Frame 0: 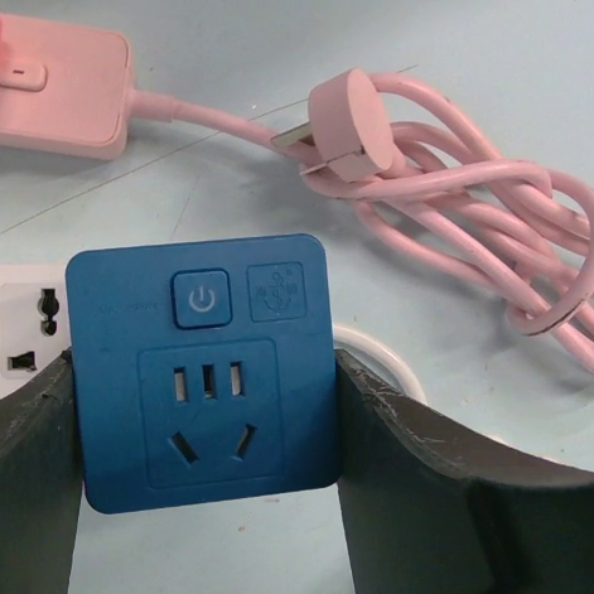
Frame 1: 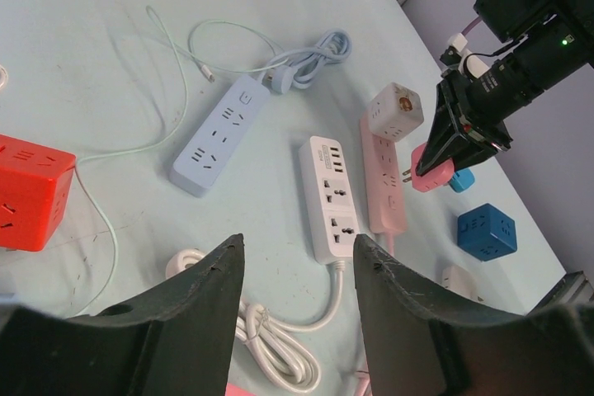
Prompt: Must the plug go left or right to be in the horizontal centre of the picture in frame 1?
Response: left

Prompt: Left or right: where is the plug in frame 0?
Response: left

